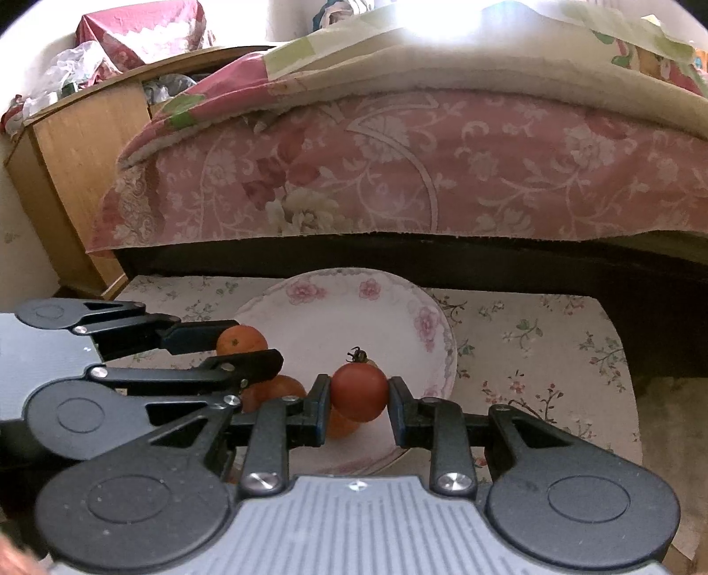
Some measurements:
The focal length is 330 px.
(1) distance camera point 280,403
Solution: approximately 9.8 centimetres
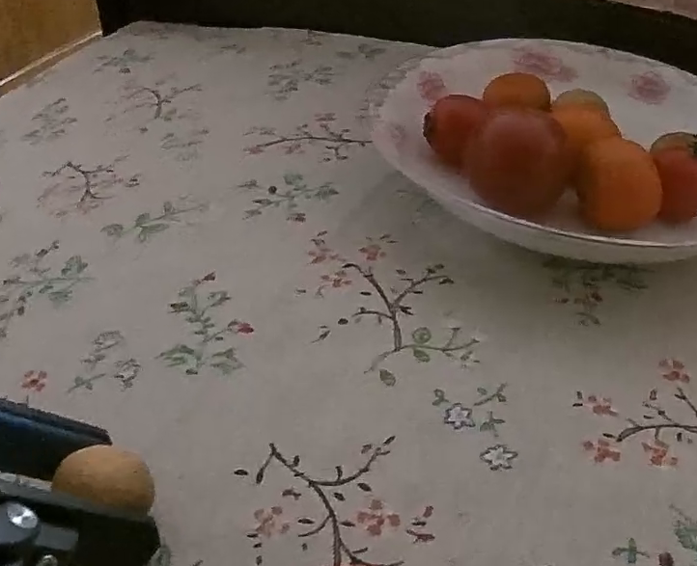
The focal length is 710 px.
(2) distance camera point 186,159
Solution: approximately 34.0 centimetres
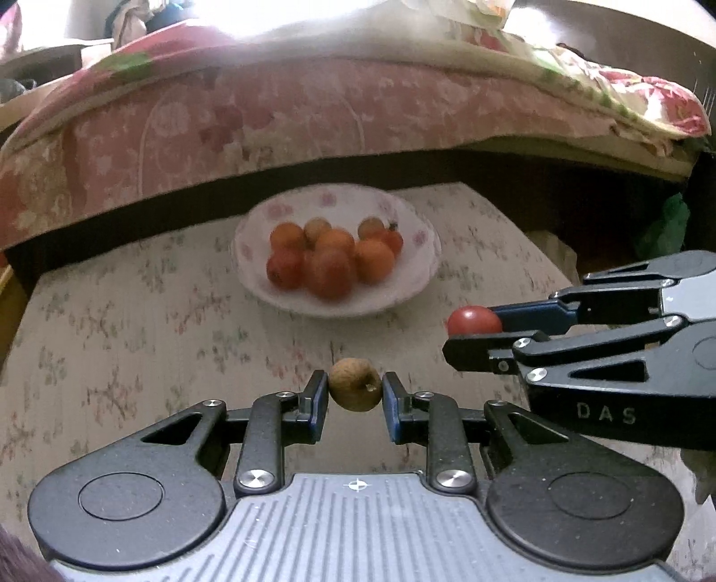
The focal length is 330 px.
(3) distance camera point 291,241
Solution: approximately 28.6 centimetres
